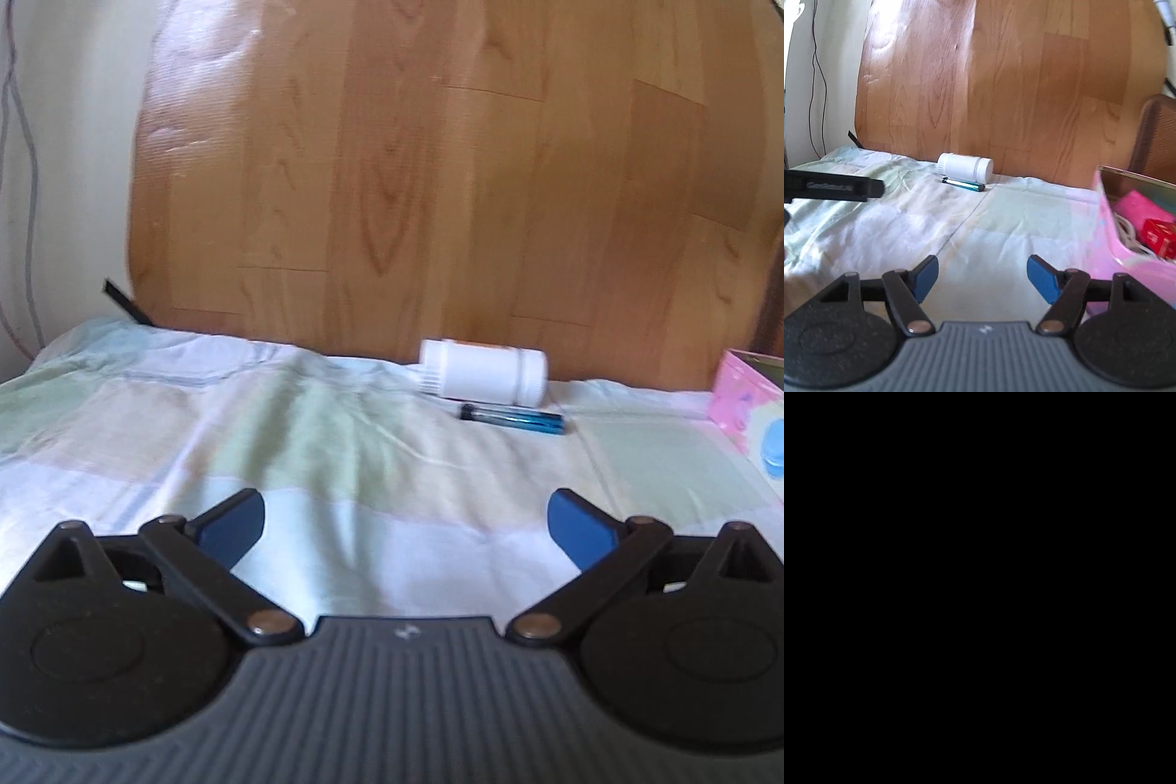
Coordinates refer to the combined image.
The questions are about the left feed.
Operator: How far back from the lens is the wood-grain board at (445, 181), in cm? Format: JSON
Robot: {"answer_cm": 36.7}
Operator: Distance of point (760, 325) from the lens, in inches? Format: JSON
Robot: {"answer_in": 15.4}
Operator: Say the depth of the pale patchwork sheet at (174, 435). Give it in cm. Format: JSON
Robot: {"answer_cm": 28.5}
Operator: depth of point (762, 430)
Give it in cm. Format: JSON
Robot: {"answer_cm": 28.0}
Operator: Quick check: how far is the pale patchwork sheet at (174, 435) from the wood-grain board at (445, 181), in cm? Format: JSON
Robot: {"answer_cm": 30.4}
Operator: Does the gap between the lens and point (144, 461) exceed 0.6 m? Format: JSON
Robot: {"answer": false}
